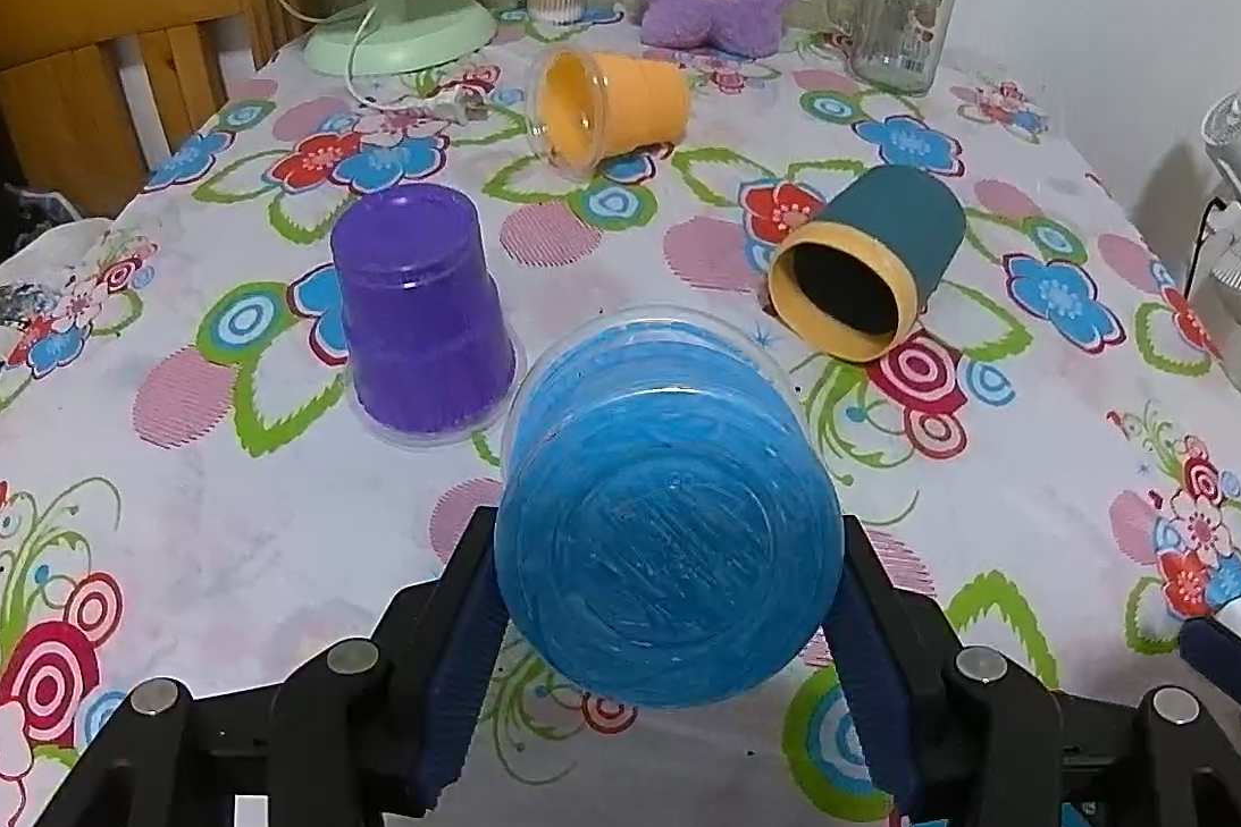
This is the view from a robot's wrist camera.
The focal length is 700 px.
Moving straight at a fixed speed, which of the orange cup @ [598, 107] or the purple cup @ [422, 306] would take the camera fewer seconds to touch?
A. the purple cup
B. the orange cup
A.
Pushed sideways the long way to the frame's border, which border does the purple cup @ [422, 306] hit, left or right?
A. left
B. right
B.
